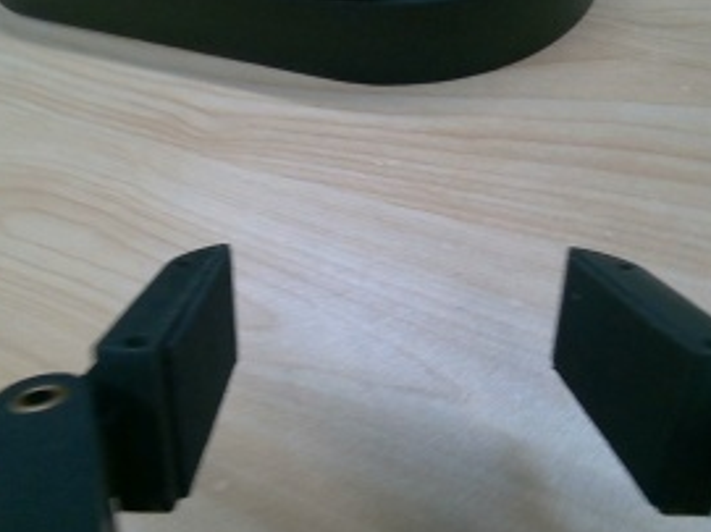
<question>Ranking point column 686, row 494 and point column 135, row 145 by distance from the camera, which comes out farther? Answer in JSON.</question>
<answer>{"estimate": "point column 135, row 145"}</answer>
<question>What's the z-distance of point column 355, row 150 from the camera (cm)? Answer in JSON.</question>
<answer>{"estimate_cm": 18.0}</answer>
<question>Find the depth of point column 575, row 459. Use cm. Answer in JSON.</question>
<answer>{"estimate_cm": 12.0}</answer>
<question>How far does point column 166, row 150 lie from the point of view of this shot (cm)? Answer in JSON.</question>
<answer>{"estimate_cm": 18.9}</answer>
<question>What distance is point column 22, row 176 from the camera at (cm)? Answer in JSON.</question>
<answer>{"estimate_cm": 18.9}</answer>
<question>Quick sanity check: point column 350, row 276 more than 8.1 centimetres out from the camera? Answer in JSON.</question>
<answer>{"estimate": true}</answer>
<question>What distance separates point column 135, row 145 from point column 166, row 150 (cm)? Answer in JSON.</question>
<answer>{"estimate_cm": 1.3}</answer>
